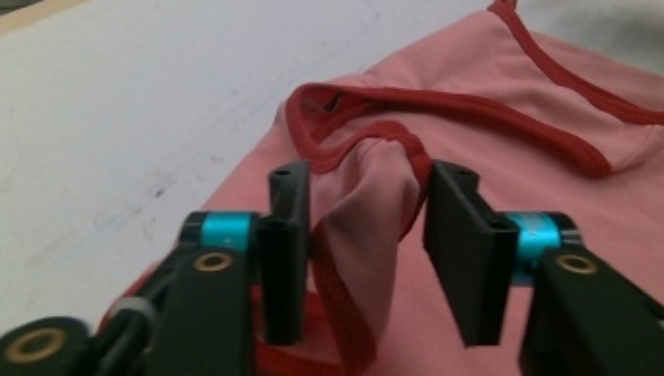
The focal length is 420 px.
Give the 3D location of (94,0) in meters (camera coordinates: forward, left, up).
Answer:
(0.335, 0.191, 0.151)

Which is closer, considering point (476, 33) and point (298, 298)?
point (298, 298)

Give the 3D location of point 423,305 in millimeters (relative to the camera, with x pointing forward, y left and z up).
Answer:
(159, -35, -45)

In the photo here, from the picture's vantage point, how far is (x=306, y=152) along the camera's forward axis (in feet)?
0.661

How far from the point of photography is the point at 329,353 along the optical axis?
13.5 cm

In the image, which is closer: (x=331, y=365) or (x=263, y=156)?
(x=331, y=365)

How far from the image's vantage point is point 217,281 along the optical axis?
0.066 metres

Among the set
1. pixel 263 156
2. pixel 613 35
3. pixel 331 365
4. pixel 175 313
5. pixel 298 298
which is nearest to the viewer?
pixel 175 313

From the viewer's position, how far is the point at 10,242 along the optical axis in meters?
0.176

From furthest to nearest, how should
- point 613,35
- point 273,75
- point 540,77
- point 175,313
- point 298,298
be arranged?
point 613,35
point 273,75
point 540,77
point 298,298
point 175,313

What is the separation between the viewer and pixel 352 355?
10.7 cm

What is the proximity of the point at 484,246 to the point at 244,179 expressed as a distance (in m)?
0.142

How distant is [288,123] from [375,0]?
0.189 metres

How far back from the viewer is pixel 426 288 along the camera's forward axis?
0.538ft

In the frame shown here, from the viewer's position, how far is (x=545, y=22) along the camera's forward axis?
0.324 meters

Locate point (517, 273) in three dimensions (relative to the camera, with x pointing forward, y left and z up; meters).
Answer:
(0.080, -0.036, -0.016)

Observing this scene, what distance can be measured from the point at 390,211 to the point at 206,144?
15.0cm

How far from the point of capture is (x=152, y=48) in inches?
11.23

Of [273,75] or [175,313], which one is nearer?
[175,313]

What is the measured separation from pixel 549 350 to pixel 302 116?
0.553 feet

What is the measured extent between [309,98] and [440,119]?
0.072 m

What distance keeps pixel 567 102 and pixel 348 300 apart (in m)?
0.185

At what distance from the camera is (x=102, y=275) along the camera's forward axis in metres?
0.166
